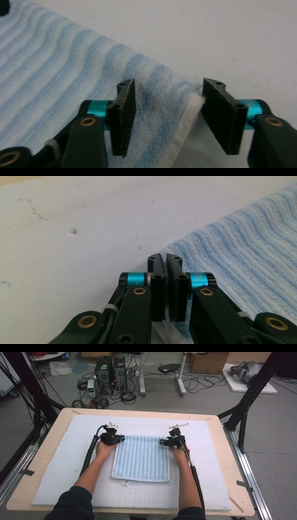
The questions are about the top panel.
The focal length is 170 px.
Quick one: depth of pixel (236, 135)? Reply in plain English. From the lens, pixel (236, 135) is about 6.8 cm away.
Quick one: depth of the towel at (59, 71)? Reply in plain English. From the lens, the towel at (59, 71) is about 14.1 cm away.
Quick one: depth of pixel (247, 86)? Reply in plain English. From the lens, pixel (247, 86) is about 10.9 cm away.
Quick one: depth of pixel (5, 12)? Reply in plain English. From the lens, pixel (5, 12) is about 18.5 cm away.
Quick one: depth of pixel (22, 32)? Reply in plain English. From the lens, pixel (22, 32) is about 17.4 cm away.
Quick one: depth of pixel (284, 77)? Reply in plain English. From the lens, pixel (284, 77) is about 10.6 cm away.
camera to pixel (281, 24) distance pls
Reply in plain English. Pixel (281, 24) sits 12.5 cm from the camera.
